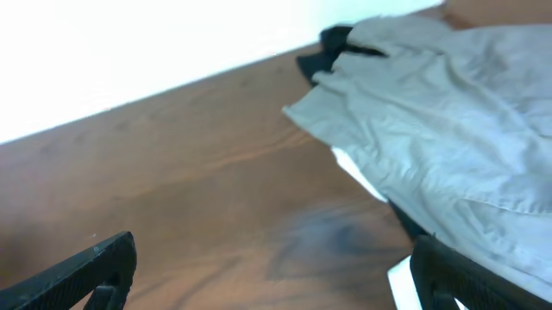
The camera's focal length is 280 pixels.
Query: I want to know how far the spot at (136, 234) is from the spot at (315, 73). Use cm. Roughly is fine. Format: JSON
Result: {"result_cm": 47}
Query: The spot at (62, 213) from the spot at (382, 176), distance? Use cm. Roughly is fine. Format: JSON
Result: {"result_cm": 58}
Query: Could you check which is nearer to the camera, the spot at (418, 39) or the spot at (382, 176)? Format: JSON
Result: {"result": "spot at (382, 176)"}
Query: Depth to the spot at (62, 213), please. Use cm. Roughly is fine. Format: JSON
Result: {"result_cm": 53}
